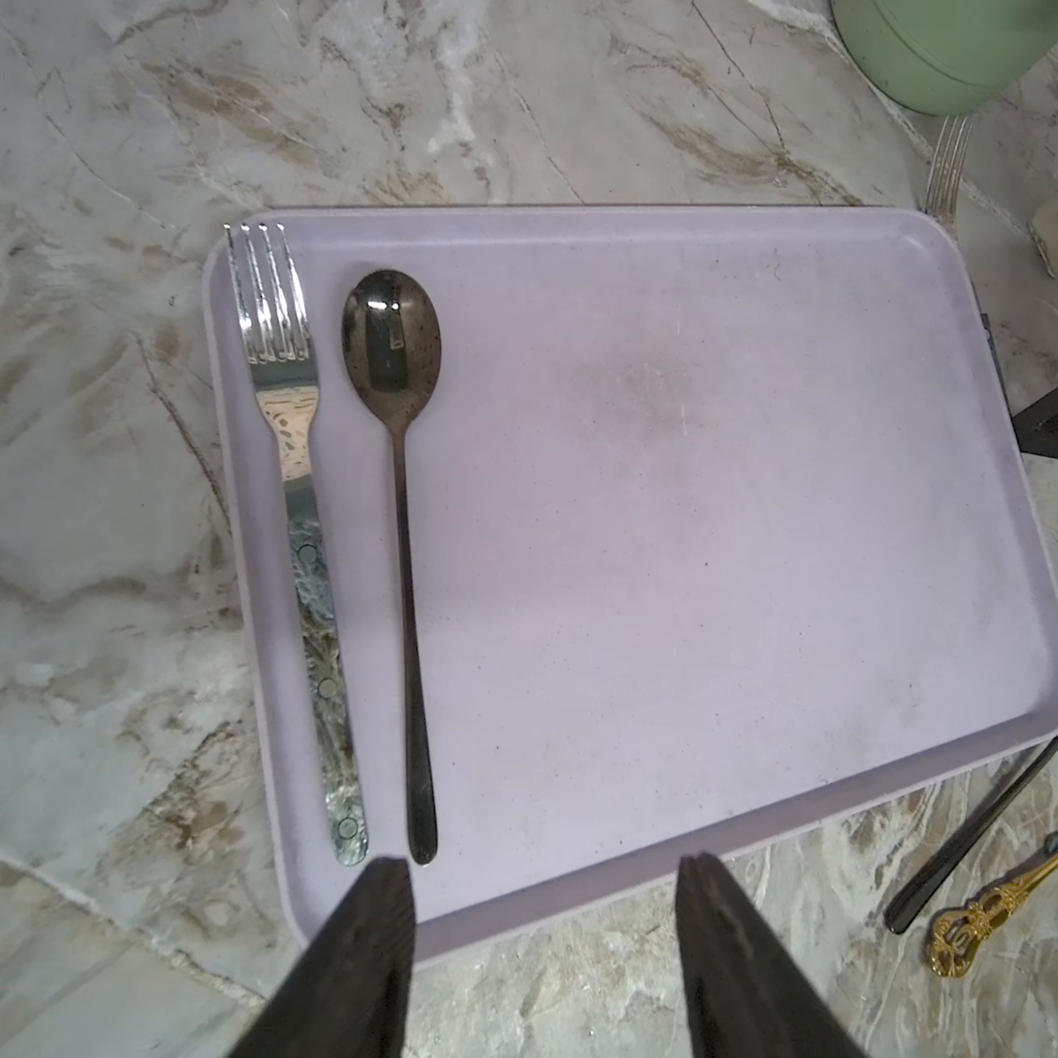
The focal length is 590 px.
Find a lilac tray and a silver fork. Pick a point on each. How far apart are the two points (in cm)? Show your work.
Lilac tray: pixel (747, 626), depth ~ 26.3 cm
Silver fork: pixel (264, 292), depth ~ 22.9 cm
Difference in the image plane ~ 23.4 cm
Depth difference = 26.3 - 22.9 = 3.4 cm
Straight-line distance = sqrt(difference in the image plane**2 + depth difference**2) = sqrt(23.4**2 + 3.4**2) = 23.6 cm
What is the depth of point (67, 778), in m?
0.193
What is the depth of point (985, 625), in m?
0.301
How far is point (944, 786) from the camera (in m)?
0.284
